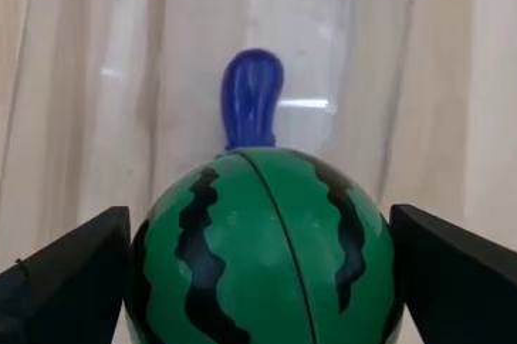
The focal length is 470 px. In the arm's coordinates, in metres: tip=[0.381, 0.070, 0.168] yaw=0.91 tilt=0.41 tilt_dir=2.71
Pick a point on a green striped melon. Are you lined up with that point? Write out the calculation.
Green striped melon: pixel (256, 270)
Spot straight below the gripper: (254, 223)
Gap right in the image ≈ 0.000 m
Gap up in the image ≈ -0.004 m
Image right, in the arm's axes = (cos(yaw), sin(yaw)) = (cos(0.91), sin(0.91)) = (0.614, 0.790)
Image up, in the arm's axes = (-sin(yaw), cos(yaw)) = (-0.790, 0.614)
Move = gap right × image right + gap up × image up = 0.000 × (0.614, 0.790) + (-0.004) × (-0.790, 0.614) = (0.003, -0.002) m
Target = tip + move = (0.381, 0.070) + (0.003, -0.002) = (0.384, 0.068) m
Length of the move = √(0.003² + (-0.002)²) = 0.004 m
Lined up (within 0.02 m)? 0.004 < 0.02, so yes
